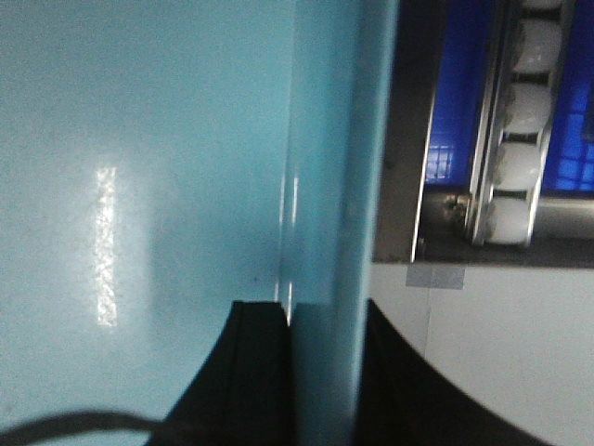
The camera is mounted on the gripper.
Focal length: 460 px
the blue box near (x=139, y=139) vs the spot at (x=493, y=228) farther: the spot at (x=493, y=228)
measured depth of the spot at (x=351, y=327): 7.2 centimetres
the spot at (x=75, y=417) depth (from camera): 19.0 centimetres
